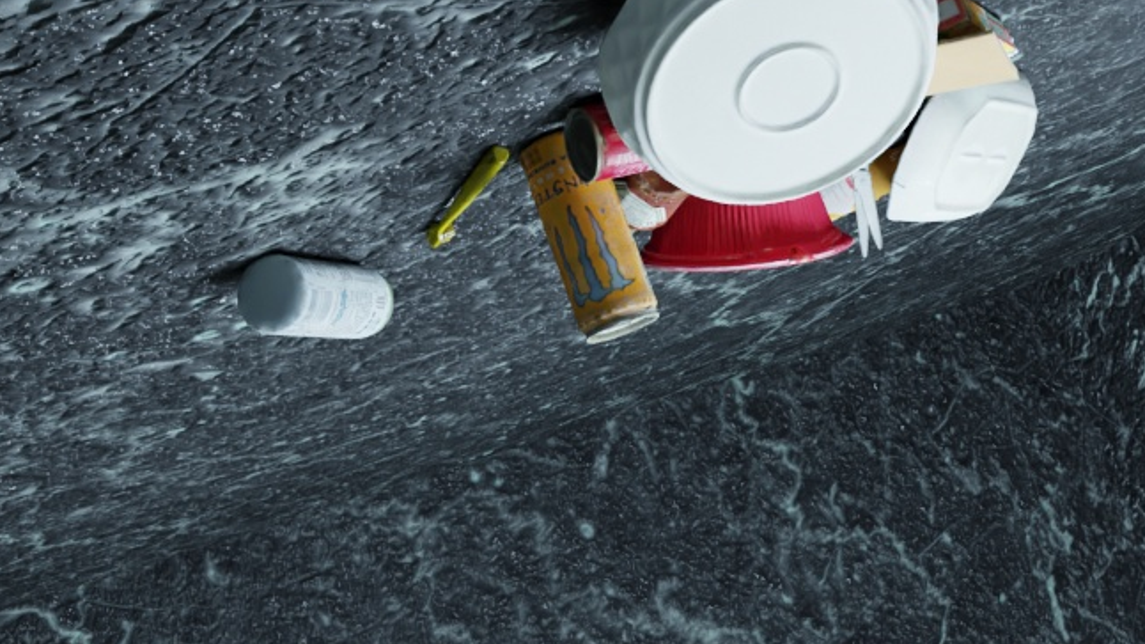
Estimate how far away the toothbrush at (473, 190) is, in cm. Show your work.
Edges: (504, 146), (429, 247)
Actual span across the line of sight ≈ 9.3 cm
Span in the image = √((504 - 429)² + (247 - 146)²) = 126 px
Focal length ≈ 1630 px
Depth = focal length × actual span / span in the image = 1630 × 9.3 / 126 = 120.3 cm
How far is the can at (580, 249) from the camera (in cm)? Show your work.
Edges: (550, 131), (624, 335)
Actual span across the line of sight ≈ 15.4 cm
Span in the image = √((624 - 550)² + (335 - 131)²) = 217 px
Depth = focal length × actual span / span in the image = 1630 × 15.4 / 217 = 115.7 cm
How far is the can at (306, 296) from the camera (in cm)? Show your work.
Edges: (237, 290), (393, 305)
Actual span across the line of sight ≈ 11.9 cm
Span in the image = √((393 - 237)² + (305 - 290)²) = 157 px
Depth = focal length × actual span / span in the image = 1630 × 11.9 / 157 = 123.5 cm
